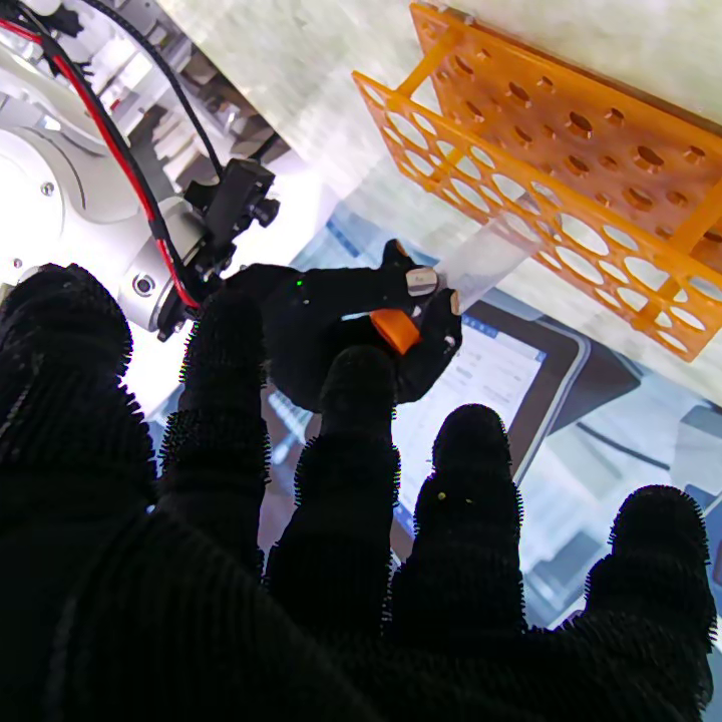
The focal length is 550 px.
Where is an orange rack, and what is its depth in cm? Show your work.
Location: (662, 214)
Edge pixels: (526, 242), (624, 88)
Size in pixels = sqrt((624 - 526)^2 + (242 - 88)^2) = 183 px
Physical size: about 8.3 cm
Distance = focal length * physical size / size in pixels = 550 * 8.3 / 183 = 24.9 cm
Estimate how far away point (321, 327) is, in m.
0.289
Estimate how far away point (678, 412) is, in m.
0.624
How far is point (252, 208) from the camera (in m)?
0.304
